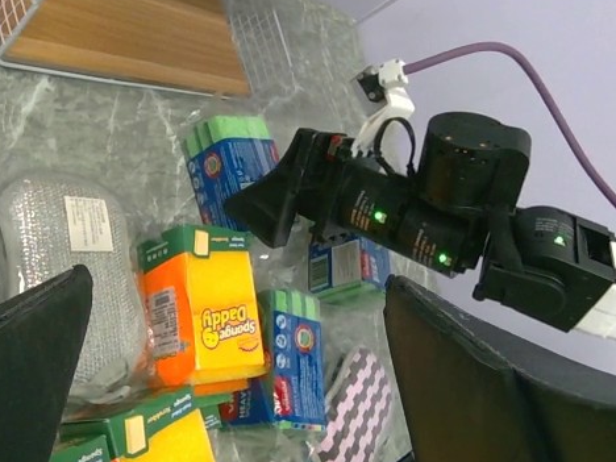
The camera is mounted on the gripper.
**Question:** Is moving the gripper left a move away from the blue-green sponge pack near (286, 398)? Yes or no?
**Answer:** yes

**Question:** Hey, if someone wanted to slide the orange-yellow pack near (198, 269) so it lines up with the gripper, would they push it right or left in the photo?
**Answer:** right

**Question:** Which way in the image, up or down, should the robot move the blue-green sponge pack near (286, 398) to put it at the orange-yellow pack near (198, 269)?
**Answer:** up

